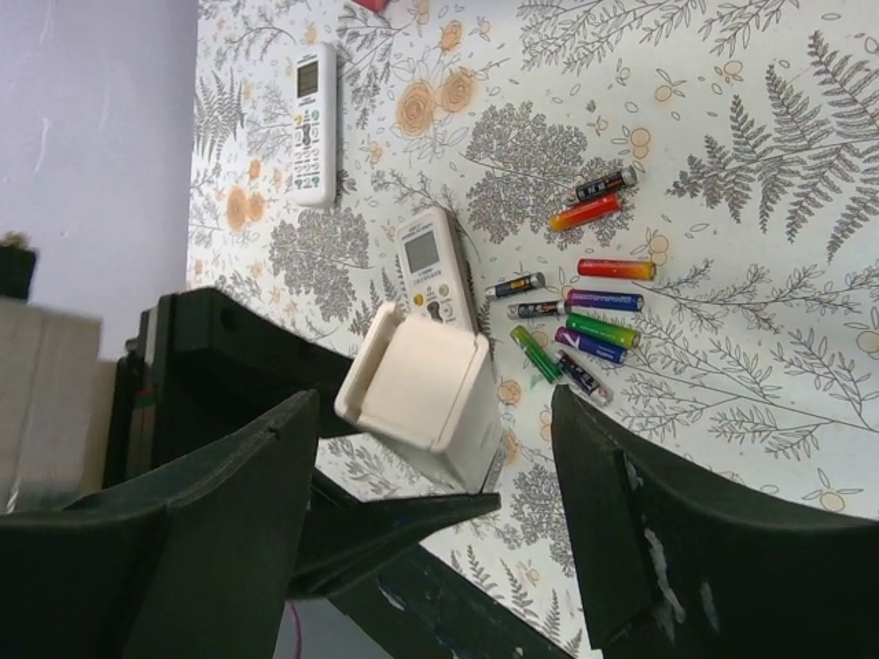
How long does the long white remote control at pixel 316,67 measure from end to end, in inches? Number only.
5.2
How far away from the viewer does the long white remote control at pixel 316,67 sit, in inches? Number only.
17.5
